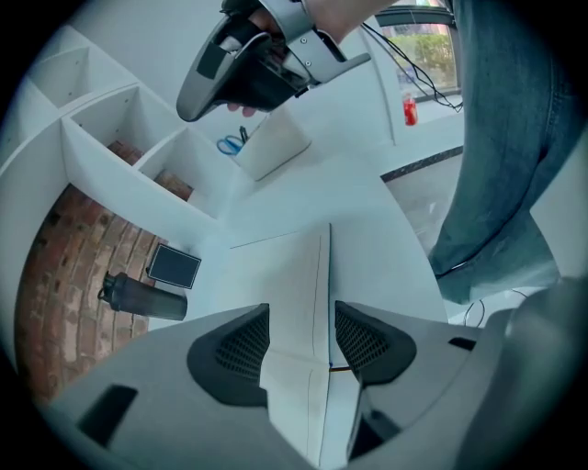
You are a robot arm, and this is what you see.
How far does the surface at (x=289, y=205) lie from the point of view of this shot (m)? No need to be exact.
0.23 m or so.
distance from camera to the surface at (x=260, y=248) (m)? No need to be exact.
Approximately 0.22 m.
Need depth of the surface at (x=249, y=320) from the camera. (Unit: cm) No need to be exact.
The camera is 7 cm from the surface at (x=249, y=320).
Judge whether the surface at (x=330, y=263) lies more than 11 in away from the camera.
no
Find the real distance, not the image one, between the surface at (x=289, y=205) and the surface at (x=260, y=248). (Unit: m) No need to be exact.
approx 0.09 m
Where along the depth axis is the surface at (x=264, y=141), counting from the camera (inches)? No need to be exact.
The depth is 10 in.
